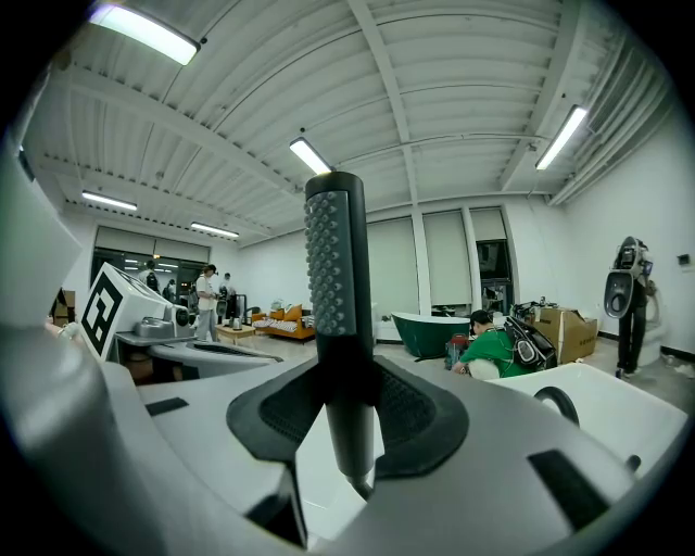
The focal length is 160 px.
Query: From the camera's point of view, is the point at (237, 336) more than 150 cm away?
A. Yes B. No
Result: A. Yes
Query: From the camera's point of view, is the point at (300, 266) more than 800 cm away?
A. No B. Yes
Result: A. No
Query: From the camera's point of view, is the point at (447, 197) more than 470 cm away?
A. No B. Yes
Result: A. No
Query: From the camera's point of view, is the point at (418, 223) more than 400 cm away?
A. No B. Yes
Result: A. No
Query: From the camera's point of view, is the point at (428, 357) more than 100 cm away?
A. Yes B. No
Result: A. Yes
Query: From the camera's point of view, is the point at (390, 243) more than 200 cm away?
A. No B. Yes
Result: B. Yes
